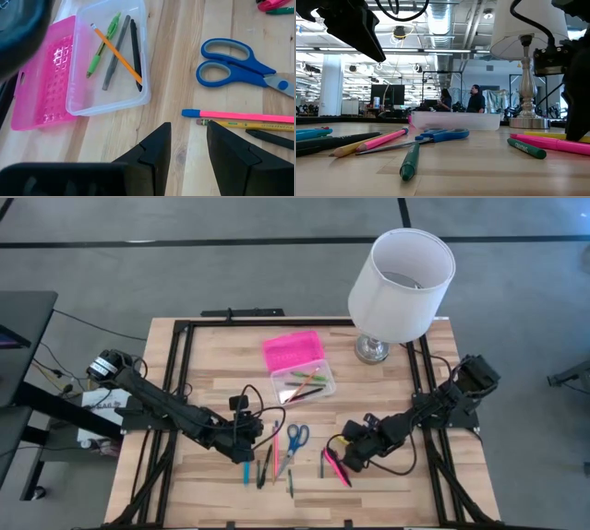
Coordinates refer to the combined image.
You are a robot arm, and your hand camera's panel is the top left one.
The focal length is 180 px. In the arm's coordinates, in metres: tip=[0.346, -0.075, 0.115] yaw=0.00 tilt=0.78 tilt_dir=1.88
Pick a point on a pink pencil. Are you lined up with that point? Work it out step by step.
Pink pencil: pixel (270, 117)
Spot straight below the gripper: (210, 151)
Error right in the picture: about 0.073 m
Error up in the picture: about 0.035 m
Picture right, in the arm's axes = (cos(yaw), sin(yaw)) = (cos(0.00), sin(0.00)) = (1.000, 0.000)
Picture up, in the arm's axes = (-sin(yaw), cos(yaw)) = (0.000, 1.000)
Move = error right * picture right + error up * picture up = 0.073 * (1.000, 0.000) + 0.035 * (0.000, 1.000) = (0.073, 0.035) m
New position = tip + move = (0.346, -0.075) + (0.073, 0.035) = (0.419, -0.040) m
Length of the move = sqrt(0.073^2 + 0.035^2) = 0.081 m
Lined up (within 0.02 m)? 0.081 >= 0.02, so no
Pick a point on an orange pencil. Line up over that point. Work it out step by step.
Orange pencil: pixel (115, 54)
Spot straight below the gripper: (210, 151)
Error right in the picture: about -0.146 m
Error up in the picture: about 0.161 m
Picture right, in the arm's axes = (cos(yaw), sin(yaw)) = (cos(0.00), sin(0.00)) = (1.000, 0.000)
Picture up, in the arm's axes = (-sin(yaw), cos(yaw)) = (0.000, 1.000)
Move = error right * picture right + error up * picture up = -0.146 * (1.000, 0.000) + 0.161 * (0.000, 1.000) = (-0.146, 0.161) m
New position = tip + move = (0.346, -0.075) + (-0.146, 0.161) = (0.200, 0.086) m
Length of the move = sqrt((-0.146)^2 + 0.161^2) = 0.217 m
Lined up before moving (within 0.02 m)? 0.217 >= 0.02, so no
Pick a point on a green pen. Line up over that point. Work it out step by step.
Green pen: pixel (94, 63)
Spot straight below the gripper: (210, 151)
Error right in the picture: about -0.189 m
Error up in the picture: about 0.152 m
Picture right, in the arm's axes = (cos(yaw), sin(yaw)) = (cos(0.00), sin(0.00)) = (1.000, 0.000)
Picture up, in the arm's axes = (-sin(yaw), cos(yaw)) = (0.000, 1.000)
Move = error right * picture right + error up * picture up = -0.189 * (1.000, 0.000) + 0.152 * (0.000, 1.000) = (-0.189, 0.152) m
New position = tip + move = (0.346, -0.075) + (-0.189, 0.152) = (0.157, 0.077) m
Length of the move = sqrt((-0.189)^2 + 0.152^2) = 0.243 m
Lined up before moving (within 0.02 m)? 0.243 >= 0.02, so no
